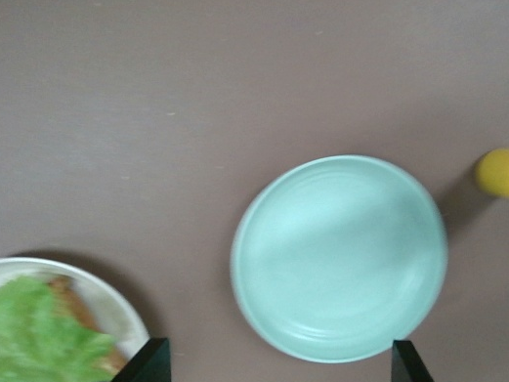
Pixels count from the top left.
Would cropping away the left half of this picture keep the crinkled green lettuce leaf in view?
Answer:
no
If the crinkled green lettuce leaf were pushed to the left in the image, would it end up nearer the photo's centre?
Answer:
no
